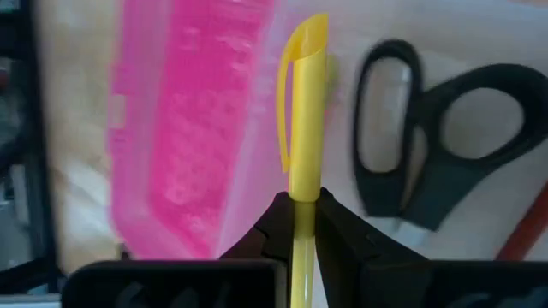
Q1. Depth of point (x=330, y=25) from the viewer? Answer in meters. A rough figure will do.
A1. roughly 0.13 meters

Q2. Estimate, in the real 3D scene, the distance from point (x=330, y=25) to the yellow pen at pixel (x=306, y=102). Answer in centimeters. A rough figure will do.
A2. roughly 6 centimeters

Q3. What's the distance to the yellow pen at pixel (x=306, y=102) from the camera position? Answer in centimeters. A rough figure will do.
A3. roughly 9 centimeters

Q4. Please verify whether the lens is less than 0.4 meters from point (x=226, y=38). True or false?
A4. true

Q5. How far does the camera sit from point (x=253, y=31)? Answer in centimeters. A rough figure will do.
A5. roughly 16 centimeters

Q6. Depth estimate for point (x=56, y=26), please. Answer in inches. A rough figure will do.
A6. roughly 13 inches

